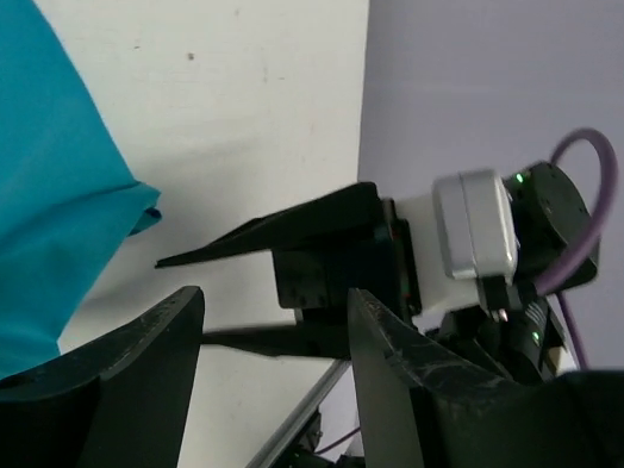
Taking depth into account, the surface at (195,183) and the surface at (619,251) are 0.620 m apart.
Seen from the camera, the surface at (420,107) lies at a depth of 0.749 m.
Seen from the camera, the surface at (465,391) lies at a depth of 0.070 m.
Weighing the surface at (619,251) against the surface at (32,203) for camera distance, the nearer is the surface at (32,203).
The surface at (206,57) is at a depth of 0.382 m.
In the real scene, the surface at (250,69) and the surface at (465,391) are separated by 0.420 m, point to point.
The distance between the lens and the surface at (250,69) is 0.442 m.
